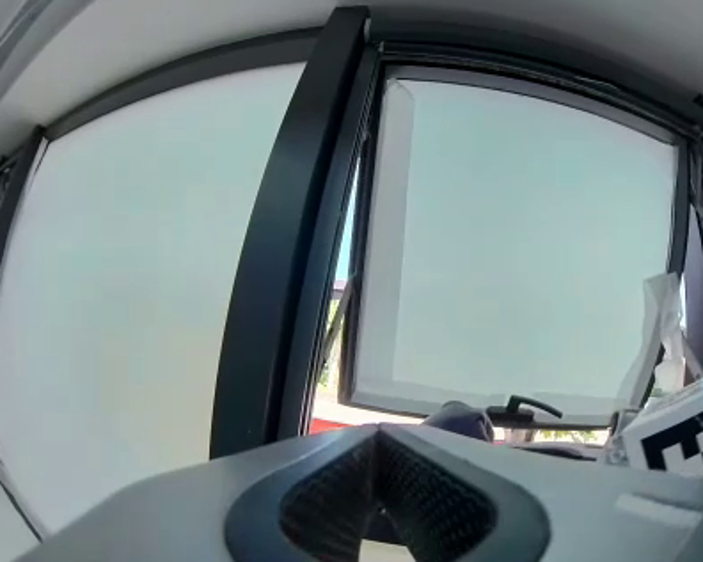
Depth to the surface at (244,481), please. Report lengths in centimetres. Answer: 6.2cm.
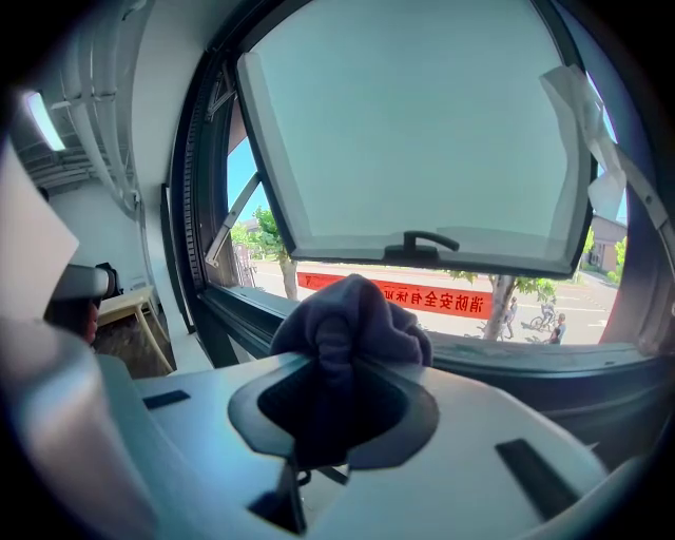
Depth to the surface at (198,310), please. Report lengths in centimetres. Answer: 32.4cm.
